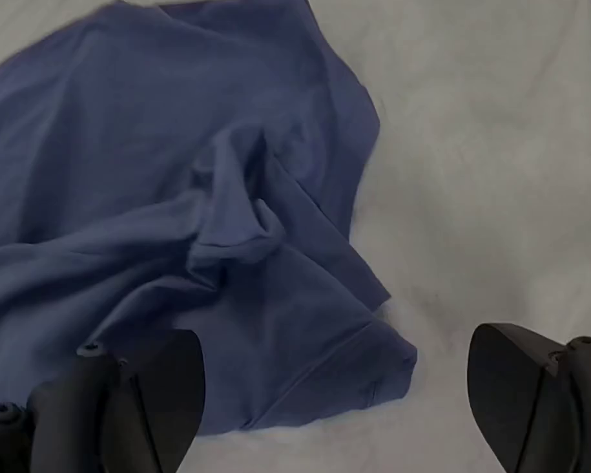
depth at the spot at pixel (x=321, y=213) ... 16.8 cm
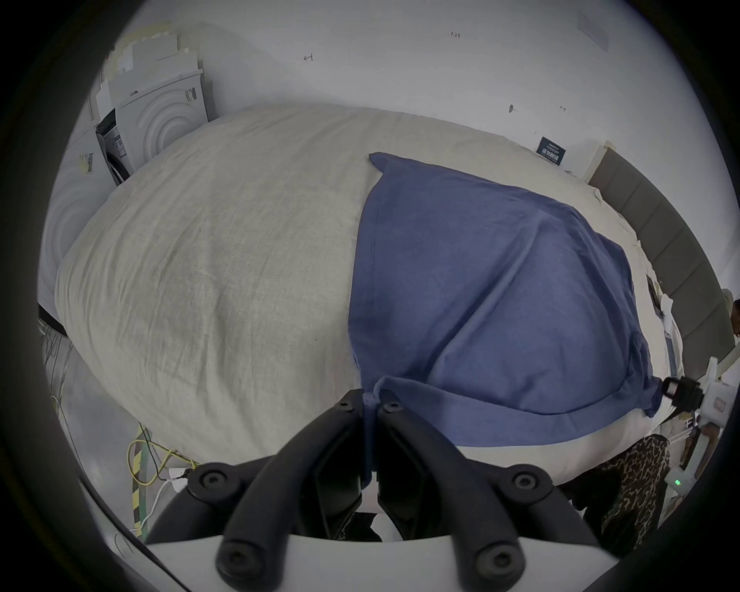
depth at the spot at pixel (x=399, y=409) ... 8.5 cm
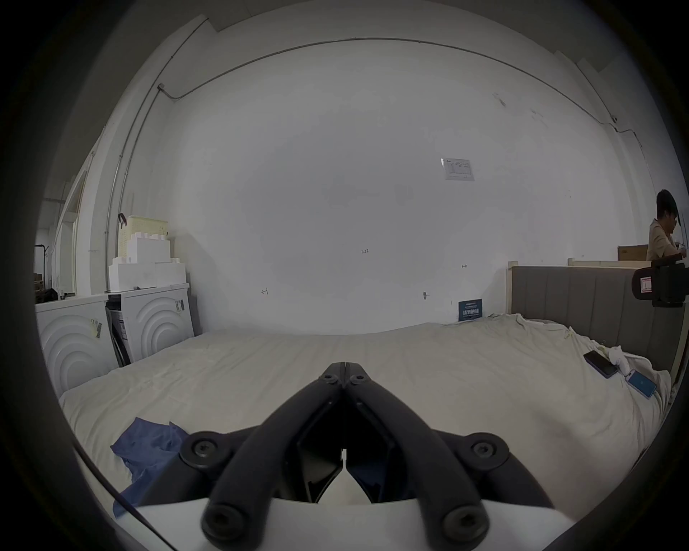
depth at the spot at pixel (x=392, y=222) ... 115.0 cm
